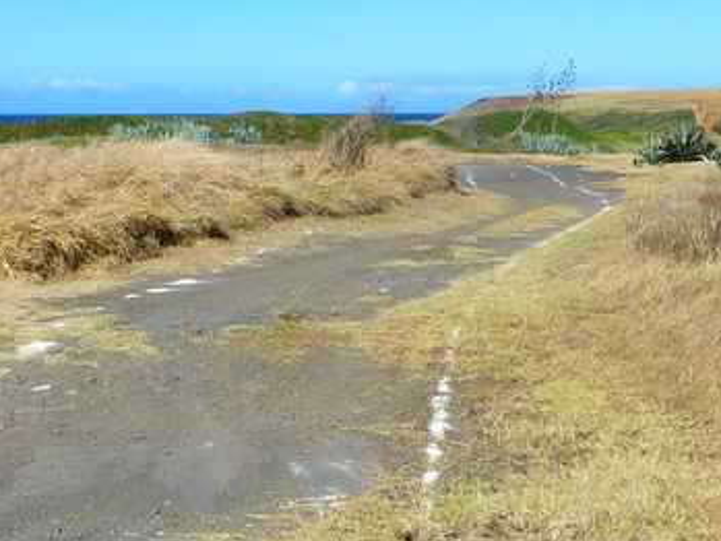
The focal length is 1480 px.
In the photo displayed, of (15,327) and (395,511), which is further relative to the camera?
(15,327)

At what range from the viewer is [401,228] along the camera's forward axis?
1859cm

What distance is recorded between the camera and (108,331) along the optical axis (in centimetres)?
981

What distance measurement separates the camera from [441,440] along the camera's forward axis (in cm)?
682

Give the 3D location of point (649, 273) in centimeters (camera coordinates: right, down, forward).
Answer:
(211, 2, 1112)

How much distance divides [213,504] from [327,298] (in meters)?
5.92

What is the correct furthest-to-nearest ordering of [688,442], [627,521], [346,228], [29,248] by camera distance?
[346,228]
[29,248]
[688,442]
[627,521]

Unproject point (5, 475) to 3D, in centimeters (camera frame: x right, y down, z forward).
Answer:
(-146, 85, 598)

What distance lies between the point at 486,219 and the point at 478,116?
5523 cm

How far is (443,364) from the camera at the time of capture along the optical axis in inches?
342

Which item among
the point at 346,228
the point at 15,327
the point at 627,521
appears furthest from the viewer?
the point at 346,228

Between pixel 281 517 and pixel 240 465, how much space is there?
806 mm

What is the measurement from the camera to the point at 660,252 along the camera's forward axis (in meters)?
12.5

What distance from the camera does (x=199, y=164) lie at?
715 inches

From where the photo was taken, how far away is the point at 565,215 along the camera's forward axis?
20.9 meters

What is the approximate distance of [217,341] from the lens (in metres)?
9.45

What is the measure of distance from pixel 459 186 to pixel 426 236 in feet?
28.4

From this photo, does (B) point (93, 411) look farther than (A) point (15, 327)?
No

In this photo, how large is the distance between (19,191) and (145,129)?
19.2 metres

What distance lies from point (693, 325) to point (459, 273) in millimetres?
4533

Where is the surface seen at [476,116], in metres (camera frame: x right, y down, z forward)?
(5.79, -7.79, 75.77)

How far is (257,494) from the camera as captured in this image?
230 inches

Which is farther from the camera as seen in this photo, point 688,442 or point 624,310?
point 624,310
